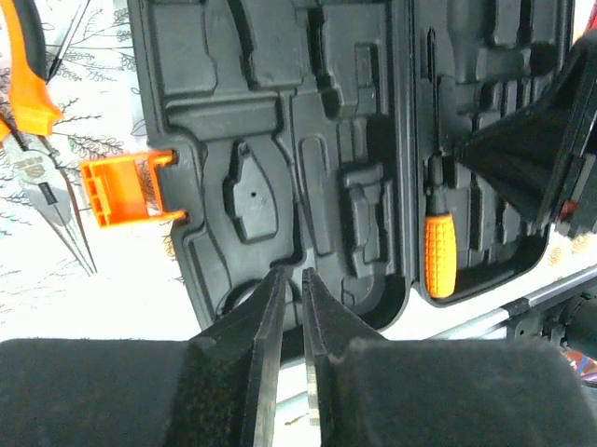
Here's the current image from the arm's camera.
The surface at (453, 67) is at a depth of 23.6 centimeters.
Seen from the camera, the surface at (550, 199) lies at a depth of 18.7 centimeters.
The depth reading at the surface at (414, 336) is 32.0 centimeters.
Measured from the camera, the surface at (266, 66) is 18.7 centimeters away.
